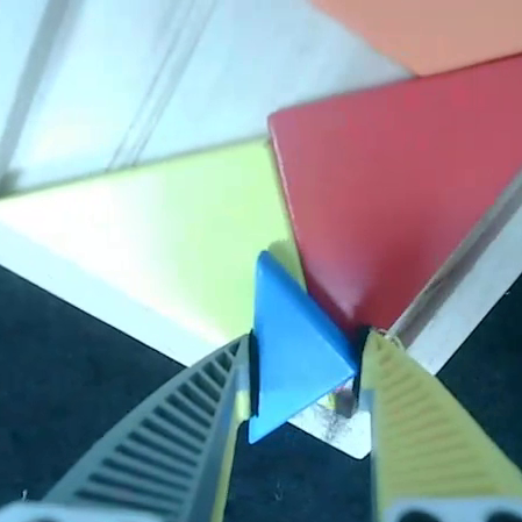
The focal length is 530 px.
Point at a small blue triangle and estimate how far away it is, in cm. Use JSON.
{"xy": [306, 357], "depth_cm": 11.6}
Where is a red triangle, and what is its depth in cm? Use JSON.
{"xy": [392, 169], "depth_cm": 11.4}
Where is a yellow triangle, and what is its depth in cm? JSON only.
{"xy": [172, 231], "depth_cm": 12.5}
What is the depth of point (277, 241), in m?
0.123
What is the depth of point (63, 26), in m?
0.110
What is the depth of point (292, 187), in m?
0.117
